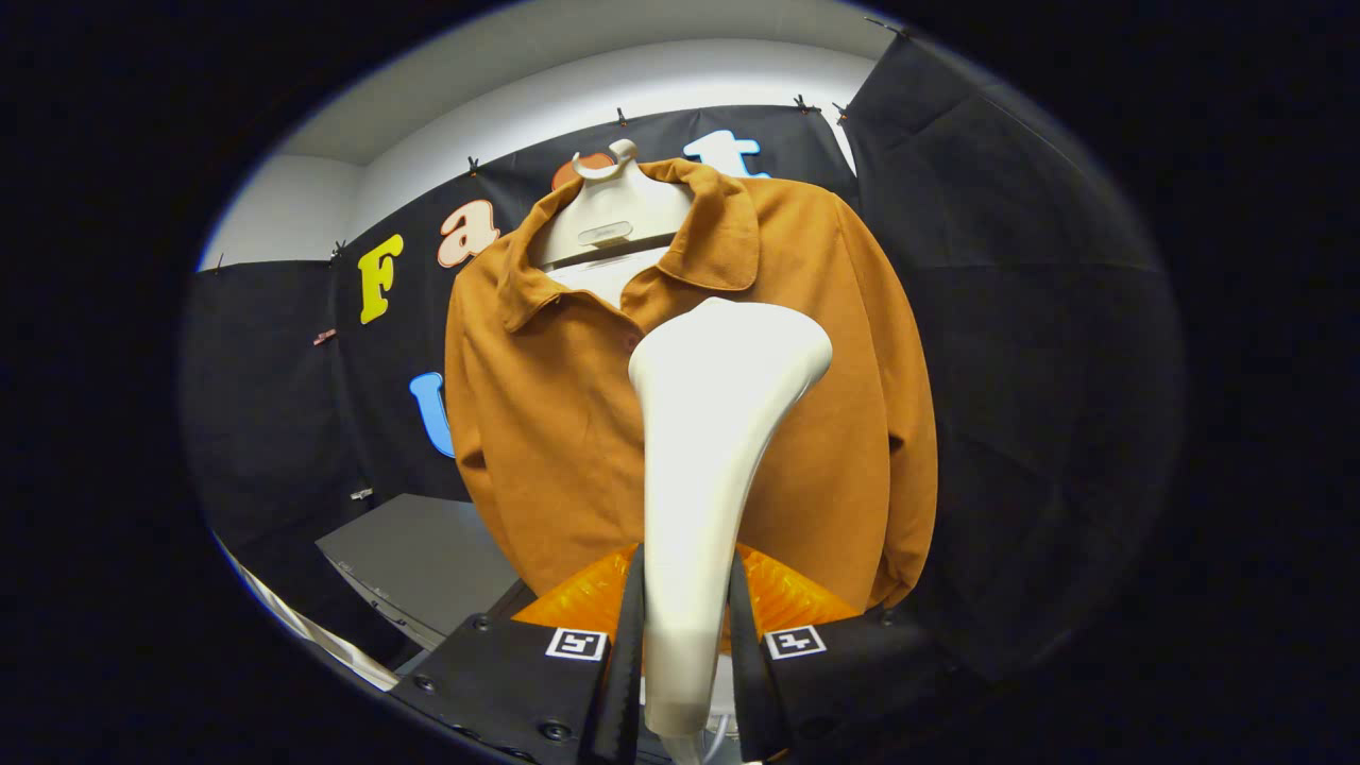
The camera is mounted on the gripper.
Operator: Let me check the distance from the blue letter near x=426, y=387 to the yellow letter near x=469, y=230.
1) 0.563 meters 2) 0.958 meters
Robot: 1
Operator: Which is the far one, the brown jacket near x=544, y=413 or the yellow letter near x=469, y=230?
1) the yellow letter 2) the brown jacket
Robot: 1
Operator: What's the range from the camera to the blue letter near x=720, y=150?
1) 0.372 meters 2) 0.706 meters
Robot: 2
